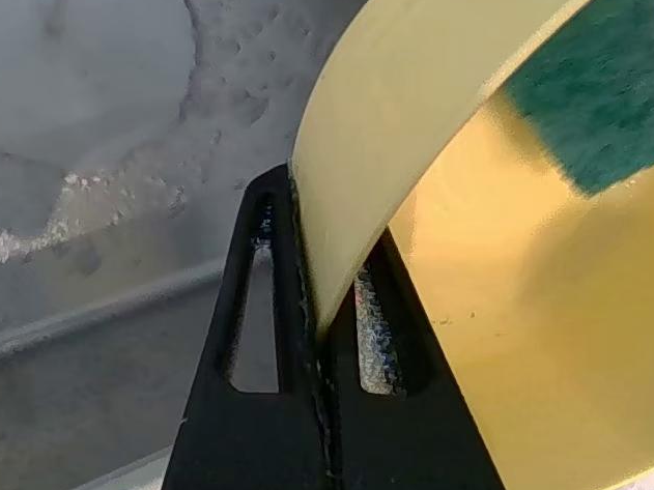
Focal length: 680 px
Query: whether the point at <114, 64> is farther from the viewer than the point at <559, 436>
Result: Yes.
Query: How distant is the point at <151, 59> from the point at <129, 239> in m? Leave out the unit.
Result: 0.117
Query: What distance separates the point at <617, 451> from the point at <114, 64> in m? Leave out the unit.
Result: 0.355
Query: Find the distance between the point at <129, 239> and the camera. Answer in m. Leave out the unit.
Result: 0.408
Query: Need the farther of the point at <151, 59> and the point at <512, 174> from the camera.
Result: point at <151, 59>
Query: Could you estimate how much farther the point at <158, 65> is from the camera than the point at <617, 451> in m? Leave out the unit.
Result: 0.263
